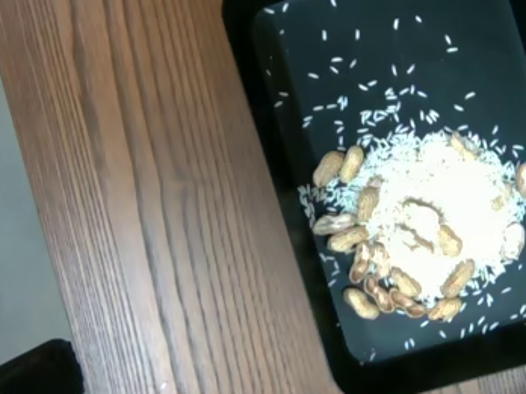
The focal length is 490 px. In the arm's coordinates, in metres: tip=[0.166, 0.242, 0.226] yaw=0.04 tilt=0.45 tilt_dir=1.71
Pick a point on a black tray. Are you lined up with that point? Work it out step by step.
Black tray: at (464, 26)
Where the gripper would land: (330, 241)
Error right in the picture ≈ 0.086 m
Error up in the picture ≈ 0.141 m
Picture right, in the arm's axes = (cos(yaw), sin(yaw)) = (cos(0.04), sin(0.04)) = (0.999, 0.040)
Picture up, in the arm's axes = (-sin(yaw), cos(yaw)) = (-0.040, 0.999)
Move = error right × picture right + error up × picture up = 0.086 × (0.999, 0.040) + 0.141 × (-0.040, 0.999) = (0.080, 0.144) m
New position = tip + move = (0.166, 0.242) + (0.080, 0.144) = (0.246, 0.386) m
Length of the move = √(0.080² + 0.144²) = 0.165 m
Lined up (within 0.02 m)? 0.165 ≥ 0.02, so no
